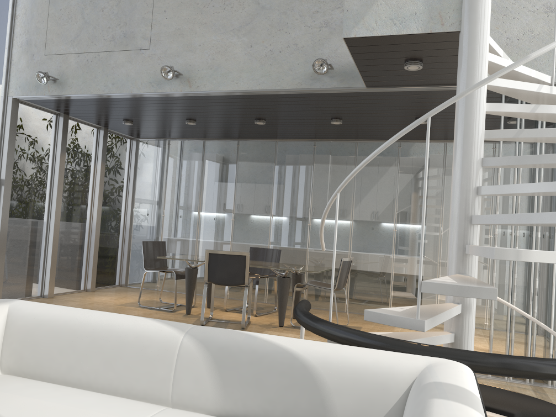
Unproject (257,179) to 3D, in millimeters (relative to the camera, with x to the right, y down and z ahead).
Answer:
(-340, -488, 8166)

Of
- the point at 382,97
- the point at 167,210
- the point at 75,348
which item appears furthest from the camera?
the point at 167,210

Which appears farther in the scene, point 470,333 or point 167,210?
point 167,210

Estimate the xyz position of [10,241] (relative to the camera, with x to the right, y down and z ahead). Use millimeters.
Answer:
(-3577, 442, 6546)

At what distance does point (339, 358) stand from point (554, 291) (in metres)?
3.11

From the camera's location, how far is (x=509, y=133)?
3318 mm

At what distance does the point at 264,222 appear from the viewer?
26.6ft

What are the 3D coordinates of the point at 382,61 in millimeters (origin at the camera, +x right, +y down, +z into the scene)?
(882, -1246, 4138)

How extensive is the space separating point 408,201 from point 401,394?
5669 millimetres

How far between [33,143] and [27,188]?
63 cm

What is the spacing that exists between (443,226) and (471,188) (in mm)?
4096

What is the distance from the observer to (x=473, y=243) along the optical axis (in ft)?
10.8

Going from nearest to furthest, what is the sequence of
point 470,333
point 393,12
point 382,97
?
point 470,333 → point 393,12 → point 382,97

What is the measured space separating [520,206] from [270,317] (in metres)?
3.61

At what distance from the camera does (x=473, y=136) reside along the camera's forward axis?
3.33 meters

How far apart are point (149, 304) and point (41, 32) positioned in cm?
393

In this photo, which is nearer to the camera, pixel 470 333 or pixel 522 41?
pixel 470 333

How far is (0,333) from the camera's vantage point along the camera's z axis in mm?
2590

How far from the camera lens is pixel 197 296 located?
8.28 m

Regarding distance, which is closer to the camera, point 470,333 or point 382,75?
point 470,333

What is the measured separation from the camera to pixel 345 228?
7.68 meters

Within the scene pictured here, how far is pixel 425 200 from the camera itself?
2.57 metres

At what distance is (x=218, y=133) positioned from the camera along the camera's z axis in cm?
789
